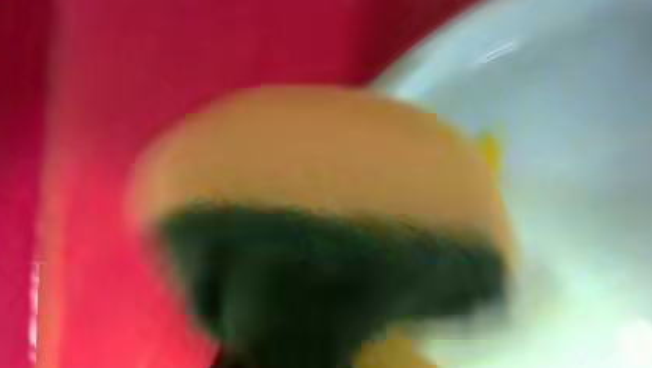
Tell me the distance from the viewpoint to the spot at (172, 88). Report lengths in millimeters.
I'd estimate 107 mm.
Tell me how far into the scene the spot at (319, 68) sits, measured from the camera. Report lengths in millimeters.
Somewhere near 107 mm.
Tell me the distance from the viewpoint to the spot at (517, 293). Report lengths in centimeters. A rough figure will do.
Approximately 12 cm.
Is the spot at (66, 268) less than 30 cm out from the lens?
yes
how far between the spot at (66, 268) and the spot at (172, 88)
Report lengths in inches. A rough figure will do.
I'd say 2 in.
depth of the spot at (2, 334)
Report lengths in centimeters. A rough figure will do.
13 cm.
